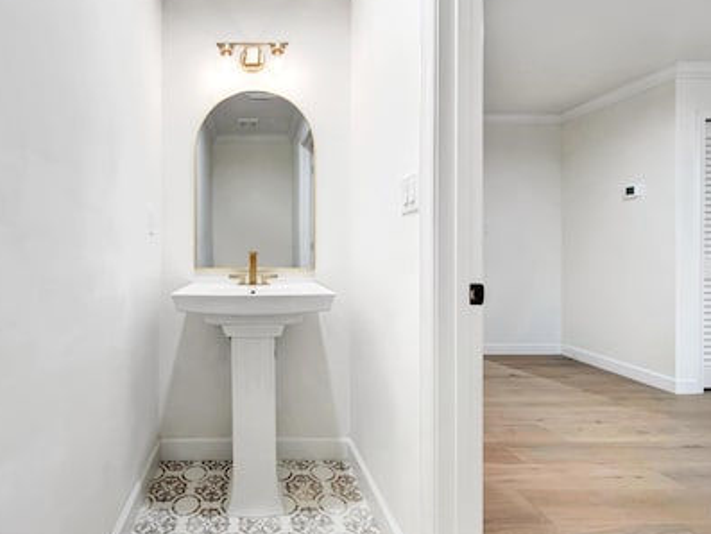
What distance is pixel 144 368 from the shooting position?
71.7 inches

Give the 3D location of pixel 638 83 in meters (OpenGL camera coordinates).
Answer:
(2.32, 1.56, -4.26)

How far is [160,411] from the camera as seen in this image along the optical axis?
2136 millimetres

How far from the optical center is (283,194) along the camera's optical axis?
240 cm

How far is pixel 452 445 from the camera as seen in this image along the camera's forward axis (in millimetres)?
1204

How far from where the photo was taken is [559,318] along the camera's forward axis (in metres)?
5.19

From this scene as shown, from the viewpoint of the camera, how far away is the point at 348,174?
2366 mm

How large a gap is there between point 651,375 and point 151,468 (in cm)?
404

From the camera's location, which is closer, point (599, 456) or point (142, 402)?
point (142, 402)

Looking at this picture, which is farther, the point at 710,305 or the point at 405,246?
the point at 710,305

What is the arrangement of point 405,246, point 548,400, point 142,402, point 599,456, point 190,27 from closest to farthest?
point 405,246 < point 142,402 < point 190,27 < point 599,456 < point 548,400

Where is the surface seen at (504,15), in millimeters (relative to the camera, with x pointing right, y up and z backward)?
(873, 1556, -2939)

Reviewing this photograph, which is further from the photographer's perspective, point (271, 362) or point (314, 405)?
point (314, 405)

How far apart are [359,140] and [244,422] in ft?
4.63

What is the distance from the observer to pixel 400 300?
5.04 ft

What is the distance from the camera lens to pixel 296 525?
1.71 meters

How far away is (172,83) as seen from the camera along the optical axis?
2.17 metres

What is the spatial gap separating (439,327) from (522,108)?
4287 millimetres

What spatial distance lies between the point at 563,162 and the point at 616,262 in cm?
126

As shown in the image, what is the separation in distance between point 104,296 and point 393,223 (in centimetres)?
101

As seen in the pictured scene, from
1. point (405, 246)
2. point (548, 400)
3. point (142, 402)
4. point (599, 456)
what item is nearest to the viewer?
point (405, 246)

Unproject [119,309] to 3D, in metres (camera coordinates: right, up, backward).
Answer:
(-0.85, -0.15, -1.45)

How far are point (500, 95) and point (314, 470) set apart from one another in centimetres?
376
